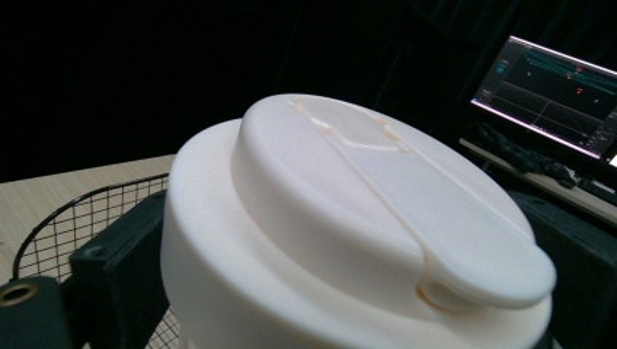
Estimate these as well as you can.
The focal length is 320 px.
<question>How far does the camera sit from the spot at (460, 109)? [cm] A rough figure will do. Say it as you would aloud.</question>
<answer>One hundred forty-seven centimetres</answer>
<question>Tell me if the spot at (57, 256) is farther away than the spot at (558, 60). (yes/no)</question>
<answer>No</answer>
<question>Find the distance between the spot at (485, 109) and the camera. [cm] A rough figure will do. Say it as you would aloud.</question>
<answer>One hundred fifty-six centimetres</answer>
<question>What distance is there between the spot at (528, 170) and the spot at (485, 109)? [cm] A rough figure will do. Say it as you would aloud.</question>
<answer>Forty-eight centimetres</answer>
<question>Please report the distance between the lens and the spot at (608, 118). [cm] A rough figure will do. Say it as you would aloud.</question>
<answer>One hundred thirty-four centimetres</answer>
